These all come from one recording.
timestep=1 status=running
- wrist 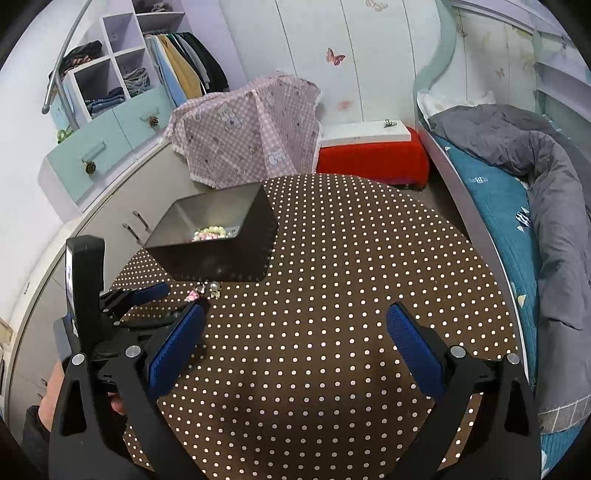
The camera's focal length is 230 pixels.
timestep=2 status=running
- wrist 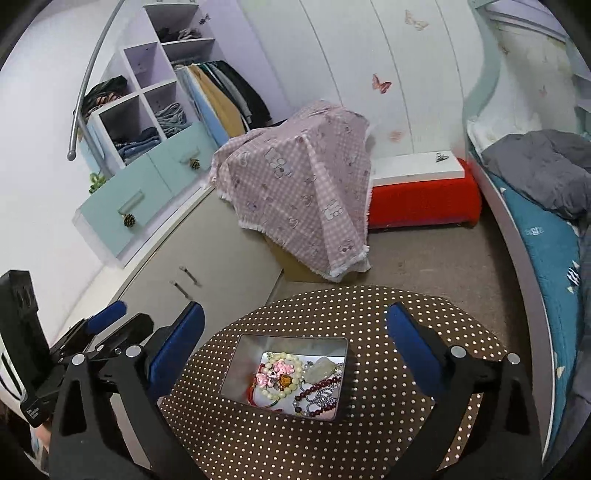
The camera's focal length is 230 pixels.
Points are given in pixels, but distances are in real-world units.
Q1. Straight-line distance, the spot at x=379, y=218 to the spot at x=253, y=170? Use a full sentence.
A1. The real-world distance between the spot at x=379, y=218 and the spot at x=253, y=170 is approximately 798 mm.

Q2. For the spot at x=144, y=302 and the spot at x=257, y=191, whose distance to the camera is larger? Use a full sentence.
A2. Between the spot at x=144, y=302 and the spot at x=257, y=191, the more distant from the lens is the spot at x=257, y=191.

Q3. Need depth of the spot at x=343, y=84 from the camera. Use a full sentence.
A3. Along the camera's viewing axis, the spot at x=343, y=84 is 1122 mm out.

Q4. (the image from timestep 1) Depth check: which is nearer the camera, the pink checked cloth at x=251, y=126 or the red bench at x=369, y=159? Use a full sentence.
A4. Between the pink checked cloth at x=251, y=126 and the red bench at x=369, y=159, the one that comes first in depth is the pink checked cloth.

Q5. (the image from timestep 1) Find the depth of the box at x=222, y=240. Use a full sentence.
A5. Seen from the camera, the box at x=222, y=240 lies at a depth of 200 mm.

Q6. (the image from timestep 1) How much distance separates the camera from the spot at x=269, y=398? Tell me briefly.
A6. The spot at x=269, y=398 sits 151 mm from the camera.

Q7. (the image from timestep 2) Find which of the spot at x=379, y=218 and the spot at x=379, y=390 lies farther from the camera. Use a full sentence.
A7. When the spot at x=379, y=218 and the spot at x=379, y=390 are compared by camera distance, the farther is the spot at x=379, y=218.

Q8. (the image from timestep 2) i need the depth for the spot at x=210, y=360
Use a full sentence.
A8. Seen from the camera, the spot at x=210, y=360 lies at a depth of 334 mm.

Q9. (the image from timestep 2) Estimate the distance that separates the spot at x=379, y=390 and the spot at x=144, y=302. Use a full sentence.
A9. The segment joining the spot at x=379, y=390 and the spot at x=144, y=302 has a length of 747 mm.

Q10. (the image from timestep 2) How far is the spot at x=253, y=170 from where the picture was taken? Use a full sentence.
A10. The camera is separated from the spot at x=253, y=170 by 916 mm.

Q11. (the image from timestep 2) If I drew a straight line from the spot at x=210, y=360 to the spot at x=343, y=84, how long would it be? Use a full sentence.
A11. The estimated distance from the spot at x=343, y=84 to the spot at x=210, y=360 is 1466 mm.

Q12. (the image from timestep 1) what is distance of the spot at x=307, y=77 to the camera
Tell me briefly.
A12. The depth of the spot at x=307, y=77 is 1220 mm.

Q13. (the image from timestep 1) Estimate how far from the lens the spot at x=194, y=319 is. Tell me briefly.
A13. The depth of the spot at x=194, y=319 is 98 mm.

